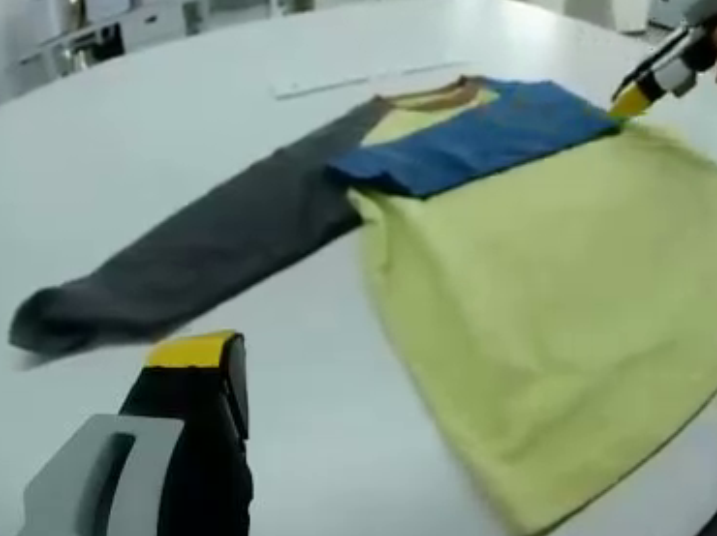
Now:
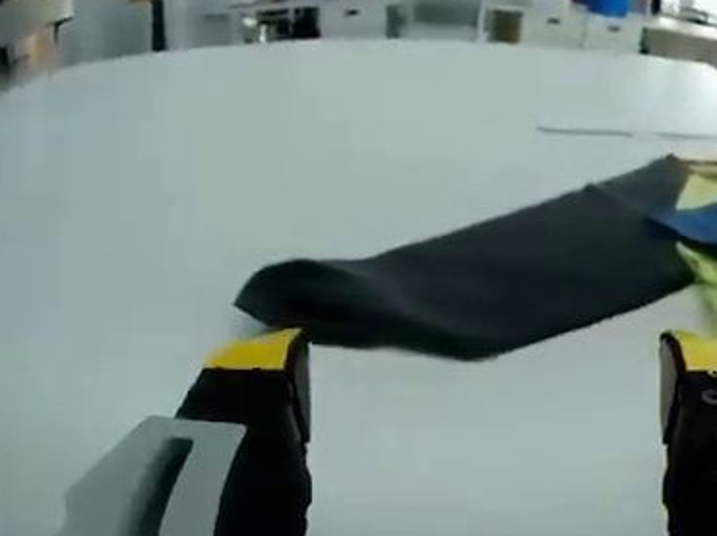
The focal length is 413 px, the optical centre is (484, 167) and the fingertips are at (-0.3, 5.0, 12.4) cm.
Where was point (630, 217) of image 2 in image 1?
[309, 170]
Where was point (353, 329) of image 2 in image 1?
[80, 338]
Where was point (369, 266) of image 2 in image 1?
[90, 278]
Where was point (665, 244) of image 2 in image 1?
[339, 190]
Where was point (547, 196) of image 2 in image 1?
[239, 169]
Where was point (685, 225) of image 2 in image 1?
[359, 165]
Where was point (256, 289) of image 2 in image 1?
[20, 324]
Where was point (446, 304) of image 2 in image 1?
[143, 295]
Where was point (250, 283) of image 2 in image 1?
[15, 320]
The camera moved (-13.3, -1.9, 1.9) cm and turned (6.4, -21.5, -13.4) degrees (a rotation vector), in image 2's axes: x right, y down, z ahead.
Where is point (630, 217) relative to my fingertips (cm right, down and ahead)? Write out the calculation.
Same point in image 1: (309, 170)
Lens distortion: too large to triangulate
Depth ≈ 33.1 cm
Right of the camera ≈ 12.3 cm
Down from the camera ≈ 4.3 cm
From the fingertips = (right, down, depth) − fingertips = (12.3, 4.3, 33.1) − (-0.3, 5.0, 12.4) = (12.6, -0.7, 20.7) cm
Is that point where the fingertips would close? no
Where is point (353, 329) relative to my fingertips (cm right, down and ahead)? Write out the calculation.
Same point in image 1: (80, 338)
Lens distortion: too large to triangulate
Depth ≈ 21.6 cm
Right of the camera ≈ -7.6 cm
Down from the camera ≈ 9.4 cm
From the fingertips = (right, down, depth) − fingertips = (-7.6, 9.4, 21.6) − (-0.3, 5.0, 12.4) = (-7.3, 4.4, 9.2) cm
Is that point where the fingertips would close? no
